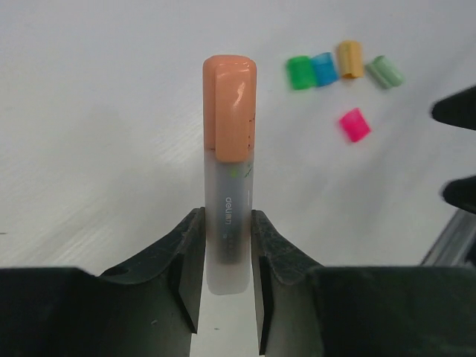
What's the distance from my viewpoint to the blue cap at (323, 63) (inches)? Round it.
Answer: 12 inches
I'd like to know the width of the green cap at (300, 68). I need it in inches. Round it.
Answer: 1 inch
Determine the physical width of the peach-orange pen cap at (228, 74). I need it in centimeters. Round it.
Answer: 2 centimeters
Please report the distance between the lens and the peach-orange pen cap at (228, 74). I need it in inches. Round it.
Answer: 5 inches
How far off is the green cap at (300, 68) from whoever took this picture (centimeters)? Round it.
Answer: 29 centimeters
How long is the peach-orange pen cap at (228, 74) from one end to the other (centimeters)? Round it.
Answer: 4 centimeters
